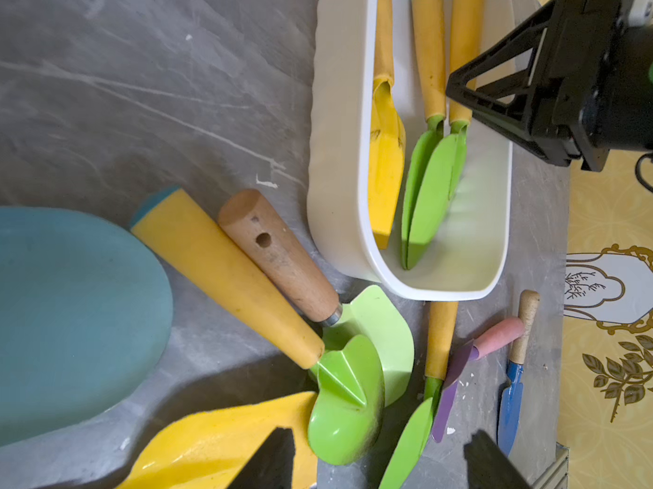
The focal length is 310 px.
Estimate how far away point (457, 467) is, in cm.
33.3
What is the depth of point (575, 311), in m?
0.651
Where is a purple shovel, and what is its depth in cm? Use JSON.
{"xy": [507, 329], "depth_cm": 36.9}
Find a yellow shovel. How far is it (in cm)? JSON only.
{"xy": [197, 454], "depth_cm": 14.9}
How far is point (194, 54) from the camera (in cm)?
15.0
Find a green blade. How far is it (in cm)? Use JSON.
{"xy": [432, 135], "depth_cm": 22.4}
